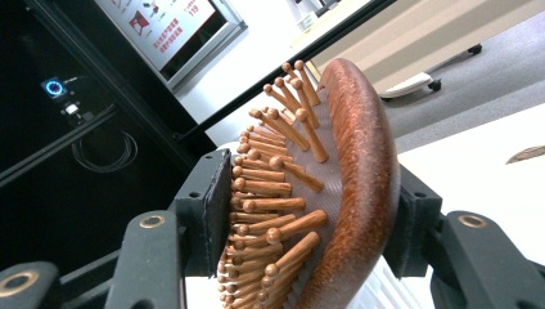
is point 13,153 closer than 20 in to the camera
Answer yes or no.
No
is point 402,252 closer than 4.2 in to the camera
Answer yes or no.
Yes
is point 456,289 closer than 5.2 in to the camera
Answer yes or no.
Yes
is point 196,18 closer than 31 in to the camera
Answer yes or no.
No
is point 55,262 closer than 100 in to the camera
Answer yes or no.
Yes
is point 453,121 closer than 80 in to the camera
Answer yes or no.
Yes
